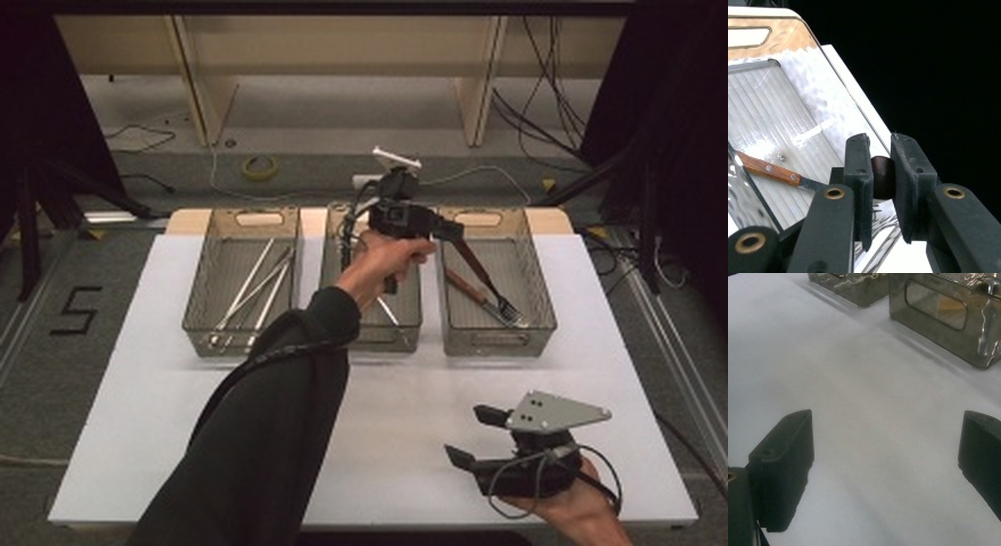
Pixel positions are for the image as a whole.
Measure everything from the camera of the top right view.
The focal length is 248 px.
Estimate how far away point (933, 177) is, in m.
0.076
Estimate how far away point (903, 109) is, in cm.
100.3
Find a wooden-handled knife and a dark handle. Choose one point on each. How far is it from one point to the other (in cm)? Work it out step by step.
Wooden-handled knife: pixel (769, 170), depth ≈ 25.0 cm
Dark handle: pixel (882, 176), depth ≈ 9.5 cm
Difference in the image plane ≈ 10.1 cm
Depth difference = 25.0 − 9.5 = 15.5 cm
Distance = √(difference in the image plane² + depth difference²) = √(10.1² + 15.5²) = 18.5 cm
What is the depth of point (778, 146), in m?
0.281
